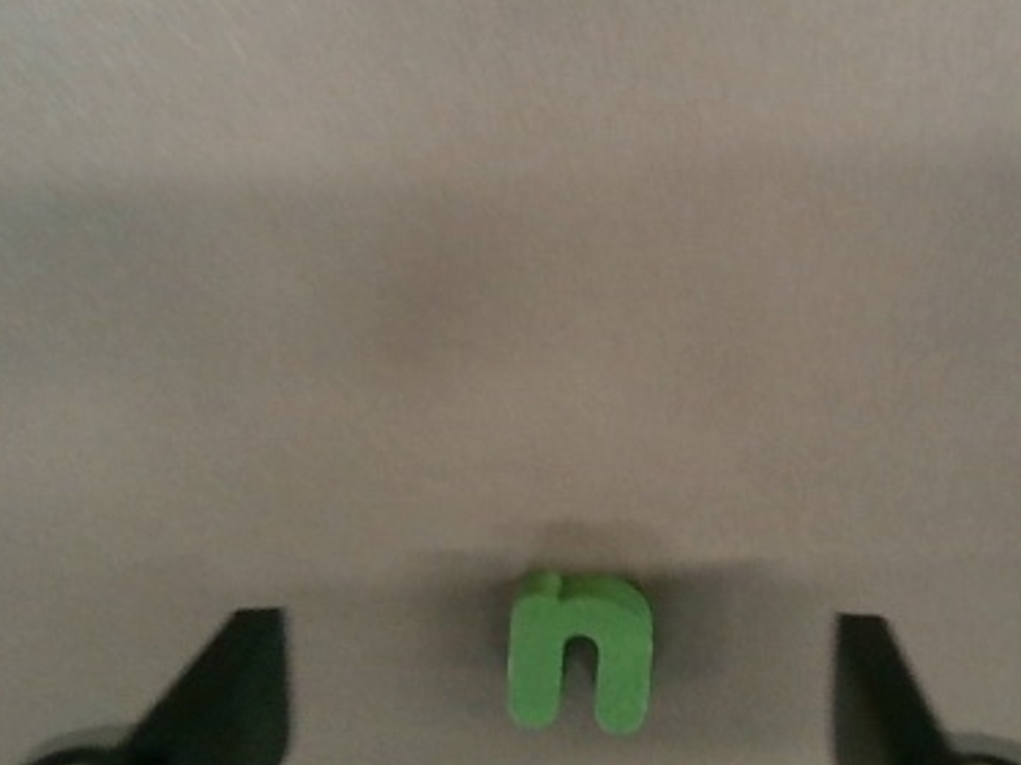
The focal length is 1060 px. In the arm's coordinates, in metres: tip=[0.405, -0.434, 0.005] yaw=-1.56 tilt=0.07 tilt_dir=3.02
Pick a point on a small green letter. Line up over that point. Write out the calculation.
Small green letter: at (536, 651)
Spot straight below the gripper: (560, 677)
Offset right in the picture ≈ -0.003 m
Offset up in the picture ≈ 0.004 m
Picture right, in the arm's axes = (cos(yaw), sin(yaw)) = (cos(-1.56), sin(-1.56)) = (0.011, -1.000)
Picture up, in the arm's axes = (-sin(yaw), cos(yaw)) = (1.000, 0.011)
Move = offset right * picture right + offset up * picture up = -0.003 * (0.011, -1.000) + 0.004 * (1.000, 0.011) = (0.004, 0.003) m
Goal = tip + move = (0.405, -0.434) + (0.004, 0.003) = (0.409, -0.431) m
Length of the move = sqrt(0.004^2 + 0.003^2) = 0.005 m
Lined up already (within 0.02 m)? 0.005 < 0.02, so yes
